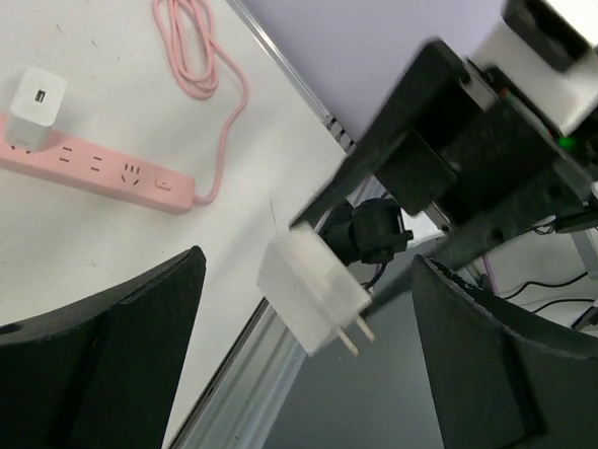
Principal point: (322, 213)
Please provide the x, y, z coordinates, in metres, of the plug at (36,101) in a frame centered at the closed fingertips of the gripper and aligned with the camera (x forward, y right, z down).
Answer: (0.187, -0.239, -0.113)
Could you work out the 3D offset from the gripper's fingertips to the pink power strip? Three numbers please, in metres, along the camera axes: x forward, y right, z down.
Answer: (0.244, -0.246, -0.070)
